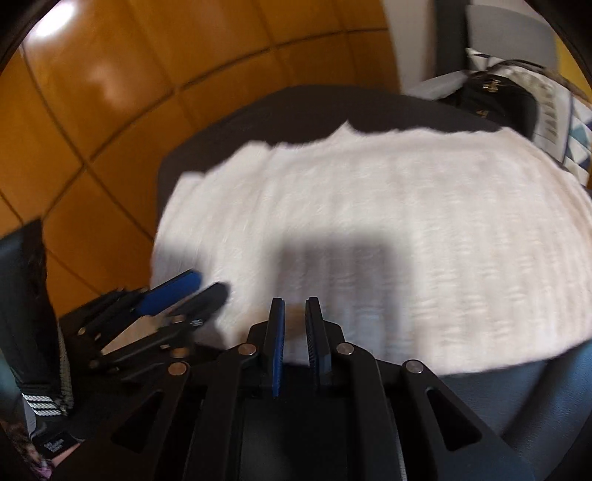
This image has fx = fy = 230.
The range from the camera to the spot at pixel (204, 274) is 17.4 cm.
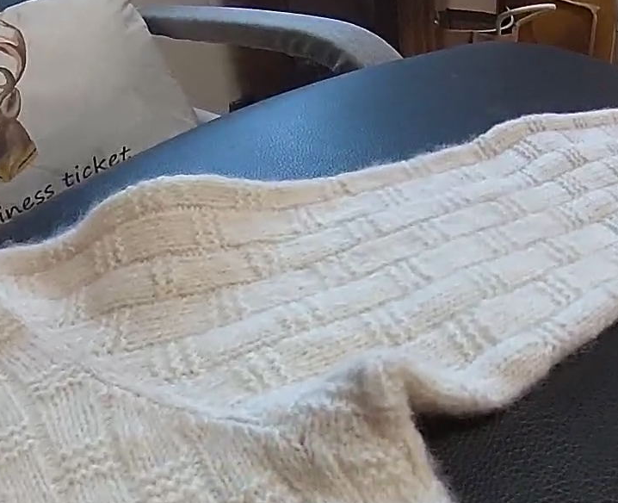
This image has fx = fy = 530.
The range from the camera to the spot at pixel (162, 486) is 11.6 cm.
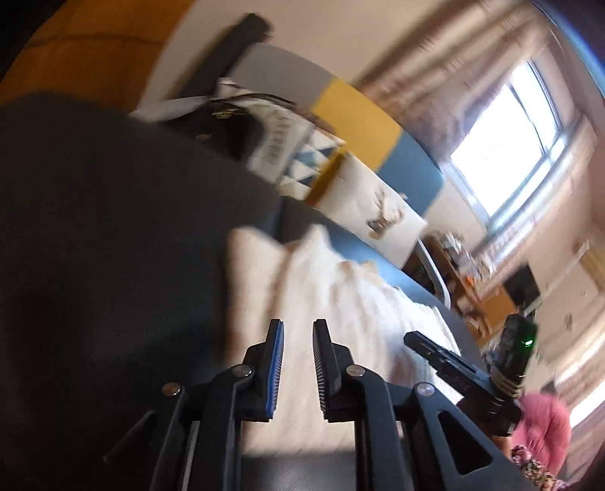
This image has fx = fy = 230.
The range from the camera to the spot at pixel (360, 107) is 78.0 cm.
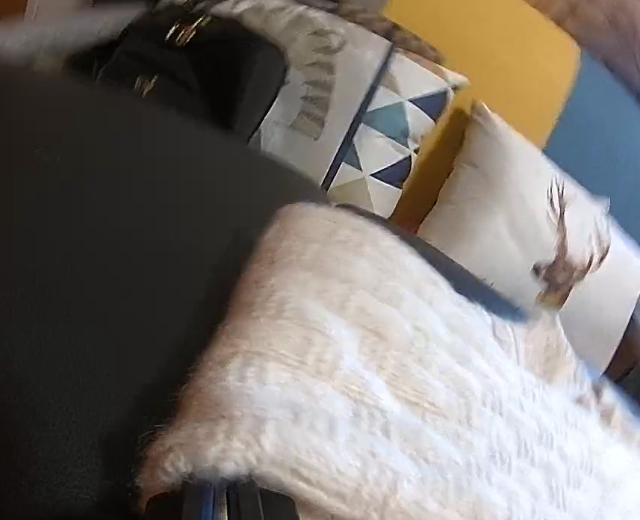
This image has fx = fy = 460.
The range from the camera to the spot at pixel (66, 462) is 11.1 cm.
